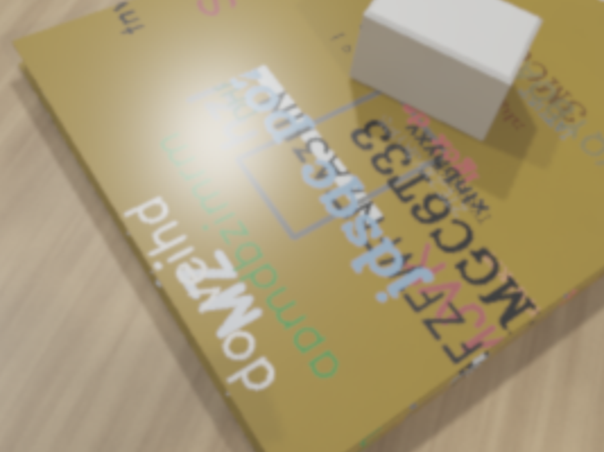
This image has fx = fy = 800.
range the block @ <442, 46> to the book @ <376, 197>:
4.8 cm
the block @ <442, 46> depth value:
22.4 cm
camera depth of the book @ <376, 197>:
23.3 cm
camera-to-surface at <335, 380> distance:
20.6 cm
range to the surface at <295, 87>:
25.0 cm
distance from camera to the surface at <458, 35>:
22.6 cm
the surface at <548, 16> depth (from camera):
27.8 cm
